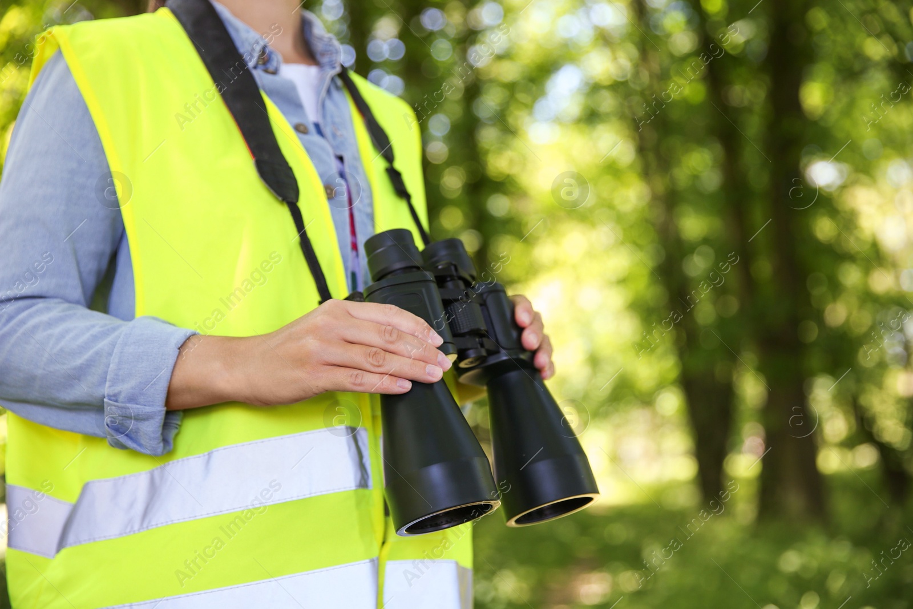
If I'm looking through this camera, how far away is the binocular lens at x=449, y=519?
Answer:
81.5cm.
